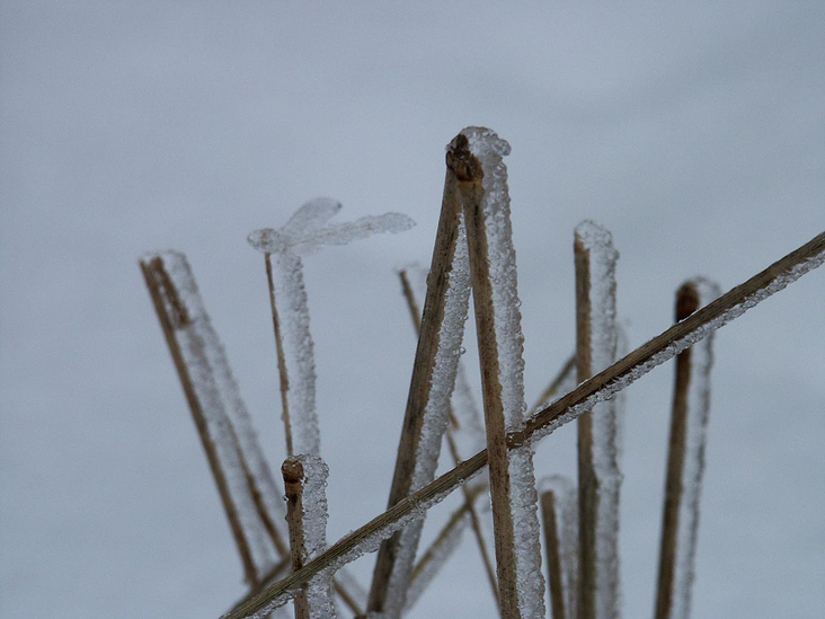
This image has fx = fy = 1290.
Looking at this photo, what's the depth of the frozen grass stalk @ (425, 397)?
24.5 centimeters
